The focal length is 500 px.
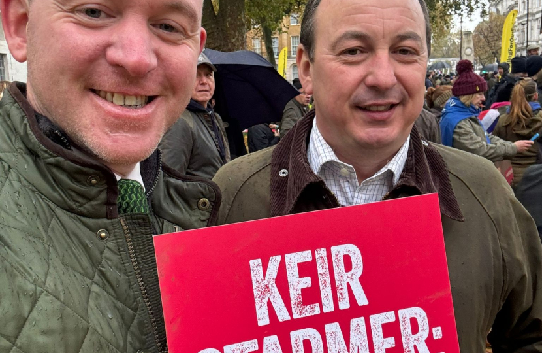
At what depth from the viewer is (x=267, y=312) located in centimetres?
142

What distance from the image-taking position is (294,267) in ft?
4.76

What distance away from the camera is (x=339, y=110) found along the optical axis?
6.27 ft

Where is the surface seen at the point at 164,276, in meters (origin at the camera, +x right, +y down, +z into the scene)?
(-0.29, 0.27, 1.35)

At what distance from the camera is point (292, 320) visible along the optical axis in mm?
1432

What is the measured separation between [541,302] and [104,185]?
64.0 inches

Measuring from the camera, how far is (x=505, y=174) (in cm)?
613

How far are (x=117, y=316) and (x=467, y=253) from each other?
3.99 feet

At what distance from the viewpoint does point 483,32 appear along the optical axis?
60.0 meters

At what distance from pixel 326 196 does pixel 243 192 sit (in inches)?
14.7

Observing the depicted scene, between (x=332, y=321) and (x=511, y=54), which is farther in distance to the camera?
(x=511, y=54)

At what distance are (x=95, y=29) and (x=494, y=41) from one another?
62.6 m

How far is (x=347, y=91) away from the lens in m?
1.88

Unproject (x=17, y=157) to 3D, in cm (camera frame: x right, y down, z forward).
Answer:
(-68, -5, 134)

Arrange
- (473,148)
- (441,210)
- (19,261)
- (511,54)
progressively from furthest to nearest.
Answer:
(511,54), (473,148), (441,210), (19,261)

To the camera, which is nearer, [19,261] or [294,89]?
[19,261]

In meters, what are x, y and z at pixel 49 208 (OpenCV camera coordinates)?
(-0.60, 0.09, 1.35)

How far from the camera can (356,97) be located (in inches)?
73.7

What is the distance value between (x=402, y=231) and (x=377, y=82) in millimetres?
593

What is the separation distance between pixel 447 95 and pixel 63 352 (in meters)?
7.92

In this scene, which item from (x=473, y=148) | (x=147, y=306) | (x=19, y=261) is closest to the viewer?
(x=19, y=261)

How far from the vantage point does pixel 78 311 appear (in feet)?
4.13

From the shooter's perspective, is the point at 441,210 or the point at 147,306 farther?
the point at 441,210
